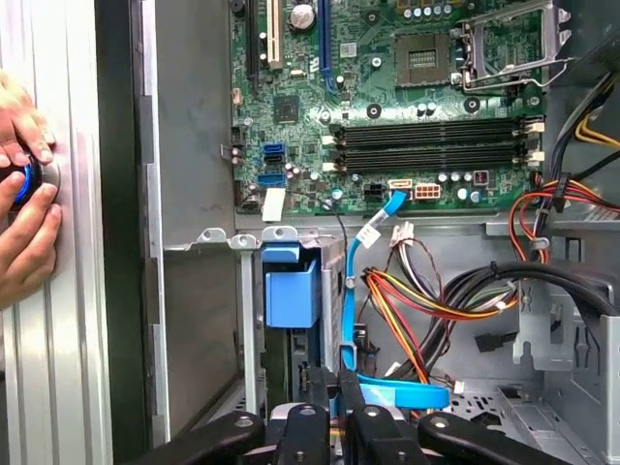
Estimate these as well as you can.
Need depth of the blue button at (25, 182) from the camera. Reply in plain English.
=> The estimated depth of the blue button at (25, 182) from the camera is 36 cm.
What is the true 3D distance from the blue button at (25, 182) to the spot at (78, 339)? Reply in plain English.
=> The direct distance between the blue button at (25, 182) and the spot at (78, 339) works out to 16 cm.
Using depth, how far is the spot at (190, 300) from the spot at (502, 56)? Reply in plain English.
=> The spot at (190, 300) and the spot at (502, 56) sit about 29 cm from each other.
Which one's nearer, the spot at (190, 300) or the spot at (265, 409)? Reply in plain English.
=> In the comparison between the spot at (190, 300) and the spot at (265, 409), the closer to the camera is the spot at (265, 409).
Distance of the spot at (189, 229) relative to the spot at (19, 328)? Reply in plain English.
=> In the real scene, the spot at (19, 328) and the spot at (189, 229) are separated by 28 cm, point to point.
